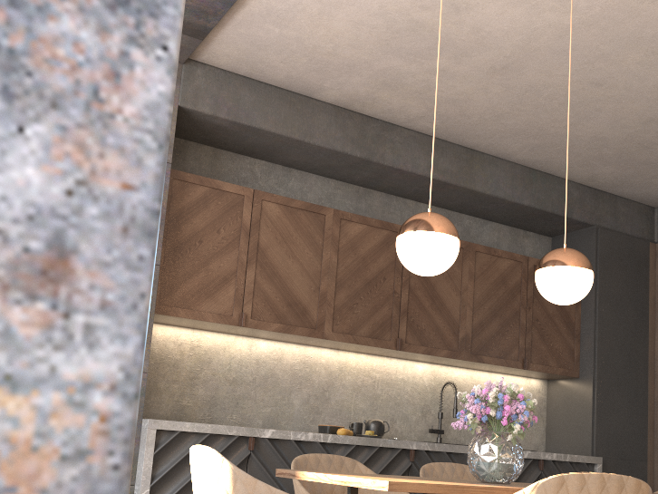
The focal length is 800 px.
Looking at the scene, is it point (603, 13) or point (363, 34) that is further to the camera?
point (363, 34)

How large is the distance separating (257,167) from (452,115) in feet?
4.38

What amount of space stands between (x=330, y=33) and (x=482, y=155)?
6.04 feet

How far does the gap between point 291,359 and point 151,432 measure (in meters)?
1.34

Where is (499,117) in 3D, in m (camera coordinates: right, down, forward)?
(1.11, -0.83, 5.24)

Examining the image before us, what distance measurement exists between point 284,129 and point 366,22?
1011 millimetres

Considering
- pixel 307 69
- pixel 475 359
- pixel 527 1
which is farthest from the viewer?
pixel 475 359

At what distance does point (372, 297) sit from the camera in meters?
5.31

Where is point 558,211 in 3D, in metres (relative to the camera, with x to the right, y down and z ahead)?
(1.75, -0.27, 6.09)

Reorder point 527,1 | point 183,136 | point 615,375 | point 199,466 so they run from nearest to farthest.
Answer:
point 199,466 < point 527,1 < point 183,136 < point 615,375

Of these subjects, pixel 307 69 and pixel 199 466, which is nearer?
pixel 199 466

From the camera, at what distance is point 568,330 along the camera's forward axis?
6.12m

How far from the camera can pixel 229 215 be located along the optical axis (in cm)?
492

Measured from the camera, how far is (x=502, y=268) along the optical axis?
590 centimetres

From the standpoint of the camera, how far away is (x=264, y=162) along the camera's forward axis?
5501 millimetres

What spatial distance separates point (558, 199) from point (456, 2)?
2515 millimetres

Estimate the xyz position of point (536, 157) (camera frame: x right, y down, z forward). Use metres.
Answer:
(1.50, -0.65, 5.83)

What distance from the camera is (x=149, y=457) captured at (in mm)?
4157

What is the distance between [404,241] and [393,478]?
0.85m

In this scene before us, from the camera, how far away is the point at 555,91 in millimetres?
4825

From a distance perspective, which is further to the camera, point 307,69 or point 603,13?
point 307,69

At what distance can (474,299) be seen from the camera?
5.72 metres

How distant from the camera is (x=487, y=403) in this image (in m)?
2.91
